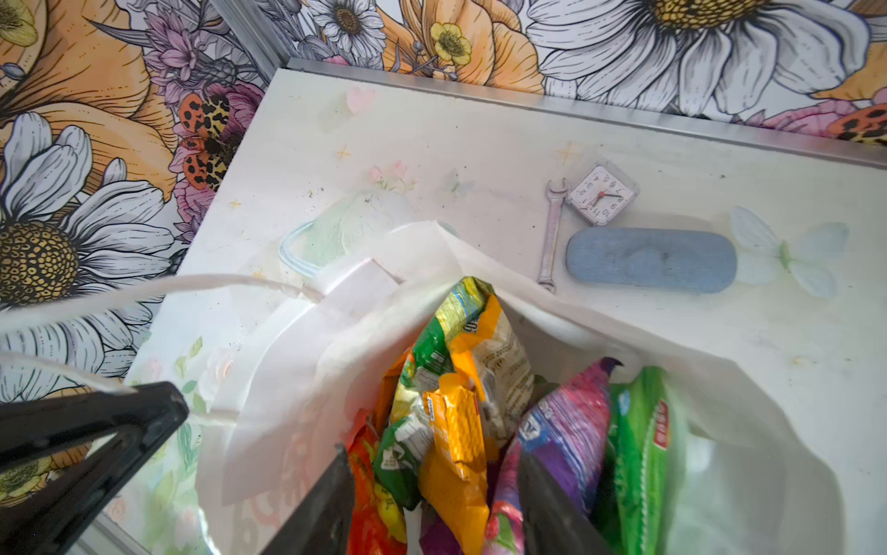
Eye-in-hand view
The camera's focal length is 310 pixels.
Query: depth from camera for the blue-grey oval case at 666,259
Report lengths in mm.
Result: ~320 mm.
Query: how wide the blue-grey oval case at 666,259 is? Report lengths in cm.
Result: ~5.8 cm.
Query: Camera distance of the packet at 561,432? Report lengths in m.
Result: ~0.148 m.
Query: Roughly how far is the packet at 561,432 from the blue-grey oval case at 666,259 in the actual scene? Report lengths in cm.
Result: ~26.6 cm.
